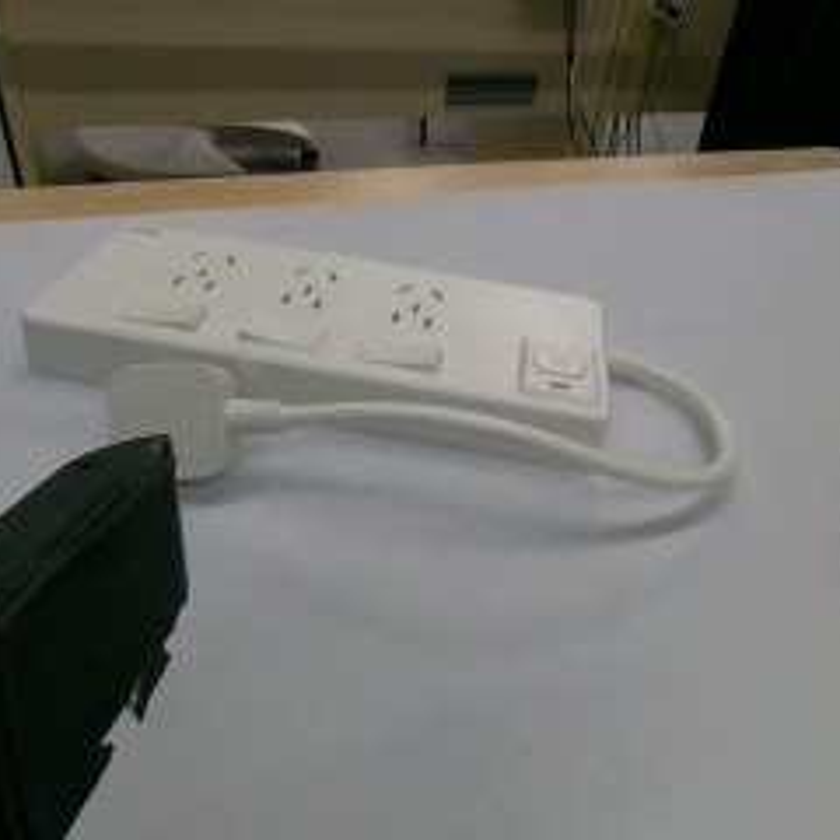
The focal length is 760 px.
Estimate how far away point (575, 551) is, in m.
0.24
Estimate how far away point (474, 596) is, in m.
0.23
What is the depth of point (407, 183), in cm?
52.7
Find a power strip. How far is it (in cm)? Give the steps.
Pixel: (327, 327)
Opposite edges: (42, 294), (608, 363)
Span in pixels = √((608 - 42)² + (363 - 294)²) = 570 px
Physical span ≈ 21.4 cm
Depth = focal length × physical span / span in pixels = 760 × 21.4 / 570 = 28.5 cm
